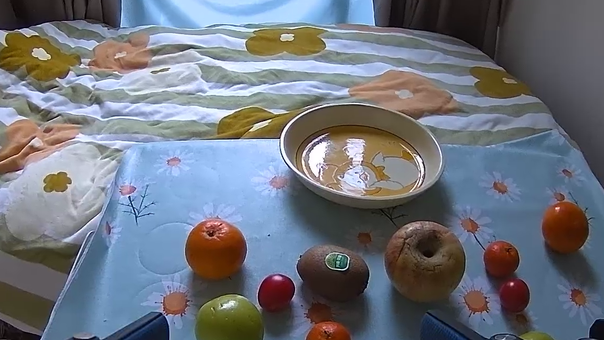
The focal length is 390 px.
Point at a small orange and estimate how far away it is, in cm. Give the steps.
Location: (214, 250)
Opposite edges: (185, 248), (246, 248)
Size in the image = 246 - 185 = 61 px
True size ≈ 5.6 cm
Distance from the camera = focal length * true size / size in the image = 390 * 5.6 / 61 = 35.8 cm
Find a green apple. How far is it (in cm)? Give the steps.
Location: (228, 322)
Opposite edges: (194, 329), (263, 329)
Size in the image = 263 - 194 = 69 px
True size ≈ 5.2 cm
Distance from the camera = focal length * true size / size in the image = 390 * 5.2 / 69 = 29.4 cm
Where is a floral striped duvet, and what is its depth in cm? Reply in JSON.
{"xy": [39, 112], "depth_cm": 91.8}
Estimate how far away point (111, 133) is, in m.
0.873
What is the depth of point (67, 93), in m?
0.979
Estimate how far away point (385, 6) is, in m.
1.416
